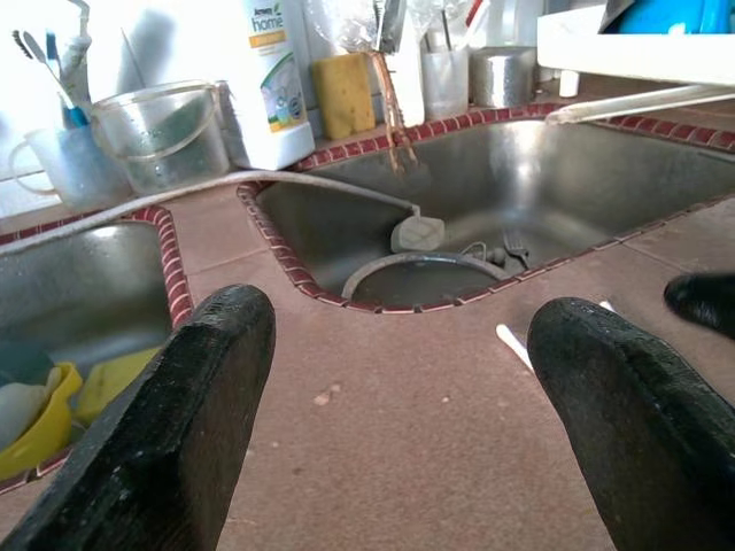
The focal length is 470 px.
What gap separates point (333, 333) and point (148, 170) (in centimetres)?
28.8

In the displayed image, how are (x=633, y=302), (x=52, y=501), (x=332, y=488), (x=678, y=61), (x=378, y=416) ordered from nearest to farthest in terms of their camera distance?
(x=52, y=501)
(x=332, y=488)
(x=378, y=416)
(x=633, y=302)
(x=678, y=61)

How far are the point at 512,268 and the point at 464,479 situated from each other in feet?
1.396

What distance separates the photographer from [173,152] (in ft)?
1.386

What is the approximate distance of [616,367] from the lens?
0.073 metres

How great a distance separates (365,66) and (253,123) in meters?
0.164

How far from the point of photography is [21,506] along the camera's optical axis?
175mm

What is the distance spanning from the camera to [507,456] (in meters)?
0.164

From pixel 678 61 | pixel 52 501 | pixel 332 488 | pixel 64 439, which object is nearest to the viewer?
pixel 52 501

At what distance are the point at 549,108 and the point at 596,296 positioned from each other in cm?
41.9

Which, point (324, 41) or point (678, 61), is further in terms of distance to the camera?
point (324, 41)

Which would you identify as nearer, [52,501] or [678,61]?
[52,501]

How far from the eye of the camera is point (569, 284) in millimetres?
243

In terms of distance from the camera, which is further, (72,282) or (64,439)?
(72,282)

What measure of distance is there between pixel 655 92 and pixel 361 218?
33.9 centimetres

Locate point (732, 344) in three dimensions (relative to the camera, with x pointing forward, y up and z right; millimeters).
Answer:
(192, -29, 153)

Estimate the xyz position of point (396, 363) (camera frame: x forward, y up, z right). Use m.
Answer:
(0.212, -0.041, 0.013)

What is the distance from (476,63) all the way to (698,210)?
1.238 ft

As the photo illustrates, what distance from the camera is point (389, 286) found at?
480mm

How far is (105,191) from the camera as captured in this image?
0.457m

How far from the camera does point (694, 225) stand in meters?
0.275

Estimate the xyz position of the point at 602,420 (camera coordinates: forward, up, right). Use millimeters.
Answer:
(76, -24, 39)

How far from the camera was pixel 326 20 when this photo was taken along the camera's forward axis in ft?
1.595
